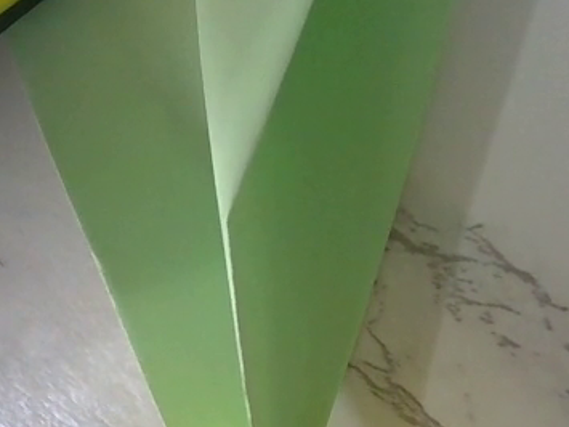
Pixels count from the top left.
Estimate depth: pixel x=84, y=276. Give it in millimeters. Roughly 118 millimeters
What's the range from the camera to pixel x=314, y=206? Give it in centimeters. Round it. Roughly 9 centimeters
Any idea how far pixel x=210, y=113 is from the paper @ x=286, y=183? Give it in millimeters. Roughly 18 millimeters
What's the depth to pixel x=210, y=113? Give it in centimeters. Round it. Roughly 10 centimeters
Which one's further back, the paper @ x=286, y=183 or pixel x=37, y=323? Pixel x=37, y=323
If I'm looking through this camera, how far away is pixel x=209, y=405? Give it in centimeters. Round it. Roughly 11 centimeters
